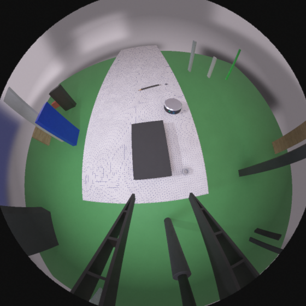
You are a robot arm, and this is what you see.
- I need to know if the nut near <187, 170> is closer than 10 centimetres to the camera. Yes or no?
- no
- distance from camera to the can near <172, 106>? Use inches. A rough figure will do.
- 16 inches
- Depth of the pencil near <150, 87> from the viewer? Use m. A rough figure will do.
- 0.51 metres
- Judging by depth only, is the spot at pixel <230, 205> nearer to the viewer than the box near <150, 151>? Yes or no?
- no
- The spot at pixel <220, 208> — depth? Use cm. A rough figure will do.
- 102 centimetres
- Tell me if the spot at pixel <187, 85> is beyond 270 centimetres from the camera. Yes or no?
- no
